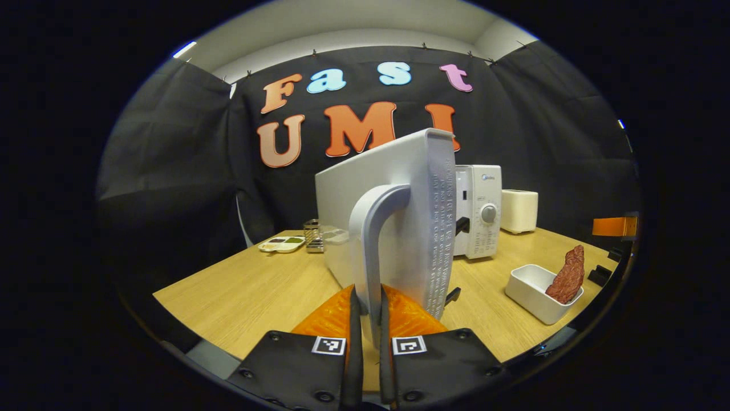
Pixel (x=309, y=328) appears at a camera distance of 3 inches.
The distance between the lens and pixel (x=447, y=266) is 5 inches.
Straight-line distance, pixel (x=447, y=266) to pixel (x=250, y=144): 48 inches.
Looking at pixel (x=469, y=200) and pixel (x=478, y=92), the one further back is pixel (x=478, y=92).
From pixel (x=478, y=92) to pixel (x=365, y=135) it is 31 inches.
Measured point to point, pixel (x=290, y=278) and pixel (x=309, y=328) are 14 inches apart.
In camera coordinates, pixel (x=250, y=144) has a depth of 36 inches.
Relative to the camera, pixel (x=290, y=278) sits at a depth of 15 inches.
